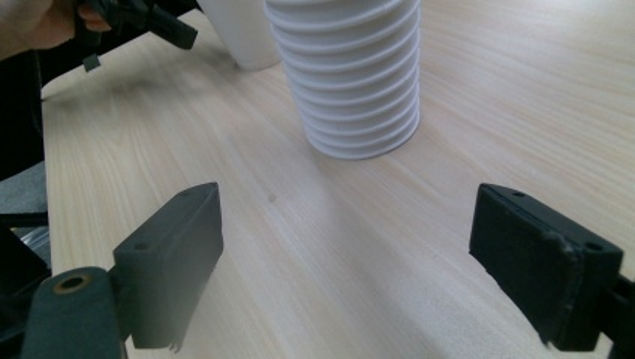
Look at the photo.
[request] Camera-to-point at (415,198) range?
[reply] Around 196 millimetres.
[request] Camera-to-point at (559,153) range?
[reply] Around 193 millimetres.
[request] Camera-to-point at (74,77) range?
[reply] Around 439 millimetres.
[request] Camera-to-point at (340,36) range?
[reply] Around 159 millimetres.
